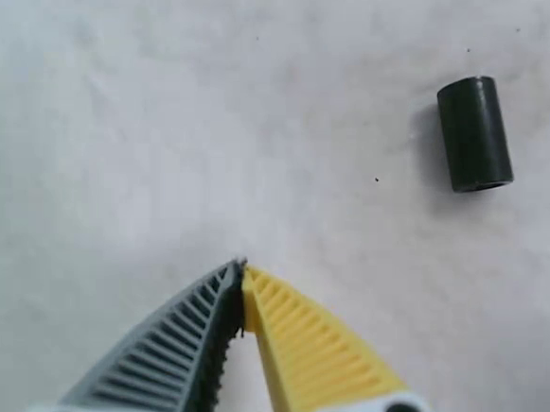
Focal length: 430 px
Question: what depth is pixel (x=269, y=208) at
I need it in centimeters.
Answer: 15.5 cm.

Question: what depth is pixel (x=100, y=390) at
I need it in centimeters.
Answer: 7.9 cm.

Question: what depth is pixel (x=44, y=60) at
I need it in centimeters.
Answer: 17.6 cm.

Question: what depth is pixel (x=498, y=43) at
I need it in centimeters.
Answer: 16.1 cm.

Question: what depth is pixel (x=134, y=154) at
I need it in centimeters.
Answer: 16.4 cm.

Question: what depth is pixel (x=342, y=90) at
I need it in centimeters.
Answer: 16.2 cm.

